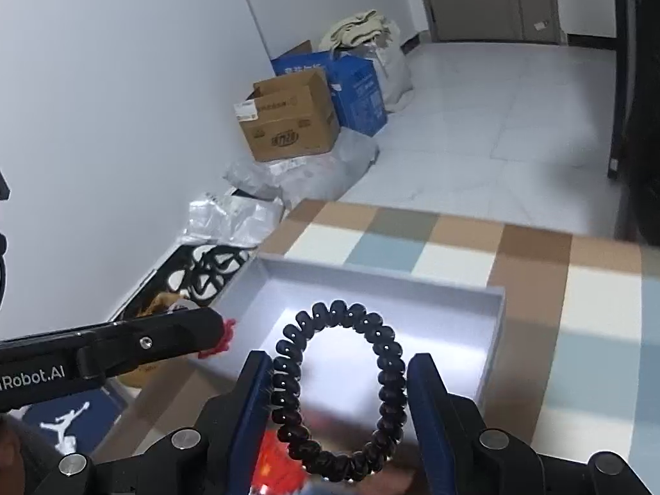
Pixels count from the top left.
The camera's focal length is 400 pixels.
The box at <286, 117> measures 0.287 metres across.
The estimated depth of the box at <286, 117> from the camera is 1.101 metres.
